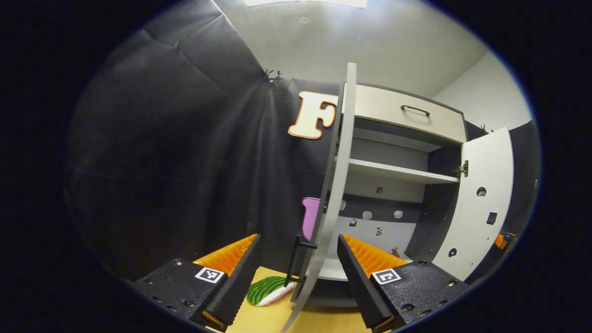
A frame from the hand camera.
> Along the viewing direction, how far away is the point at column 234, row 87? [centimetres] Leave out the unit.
58.3
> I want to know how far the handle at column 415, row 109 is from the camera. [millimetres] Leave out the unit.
394
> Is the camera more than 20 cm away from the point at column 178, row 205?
Yes.
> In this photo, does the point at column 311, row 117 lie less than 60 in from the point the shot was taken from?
Yes.
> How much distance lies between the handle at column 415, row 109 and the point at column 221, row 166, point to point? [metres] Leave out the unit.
0.749
